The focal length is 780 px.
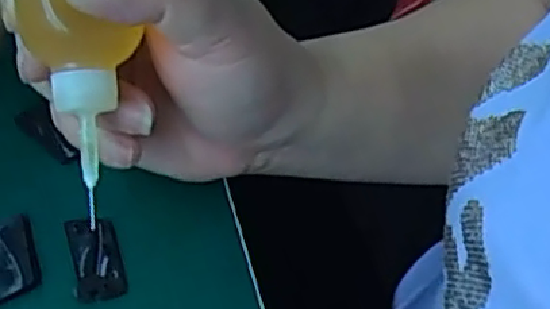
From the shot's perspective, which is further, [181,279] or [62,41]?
[181,279]

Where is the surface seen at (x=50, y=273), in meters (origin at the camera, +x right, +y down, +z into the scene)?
(-0.084, 0.044, 0.293)

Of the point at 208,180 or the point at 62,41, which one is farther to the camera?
the point at 208,180

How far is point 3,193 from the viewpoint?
12.17 inches

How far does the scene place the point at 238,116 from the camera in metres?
0.274

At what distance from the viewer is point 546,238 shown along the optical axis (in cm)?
21.2

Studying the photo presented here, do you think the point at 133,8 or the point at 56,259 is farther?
the point at 56,259

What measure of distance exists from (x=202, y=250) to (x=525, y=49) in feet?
0.456

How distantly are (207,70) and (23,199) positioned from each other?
10.3 centimetres

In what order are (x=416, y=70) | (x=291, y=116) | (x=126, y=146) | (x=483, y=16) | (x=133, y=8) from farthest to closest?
(x=483, y=16) → (x=416, y=70) → (x=291, y=116) → (x=126, y=146) → (x=133, y=8)

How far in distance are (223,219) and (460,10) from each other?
0.528 ft

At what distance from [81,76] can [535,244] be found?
0.141 meters

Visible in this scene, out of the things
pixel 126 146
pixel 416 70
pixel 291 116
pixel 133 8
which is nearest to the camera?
pixel 133 8

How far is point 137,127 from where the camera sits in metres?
0.261

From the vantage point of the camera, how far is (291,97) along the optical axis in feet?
0.944

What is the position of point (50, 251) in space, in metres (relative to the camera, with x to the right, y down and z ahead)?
(-0.085, 0.037, 0.299)

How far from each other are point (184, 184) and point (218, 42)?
0.258 feet

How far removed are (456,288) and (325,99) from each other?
0.302 ft

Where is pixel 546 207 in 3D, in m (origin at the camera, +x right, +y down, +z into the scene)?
(0.075, 0.015, 0.218)

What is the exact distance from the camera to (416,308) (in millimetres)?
393

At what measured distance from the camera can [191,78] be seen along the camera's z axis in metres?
0.261

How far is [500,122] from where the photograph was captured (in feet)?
0.827

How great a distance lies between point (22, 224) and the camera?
0.300 m
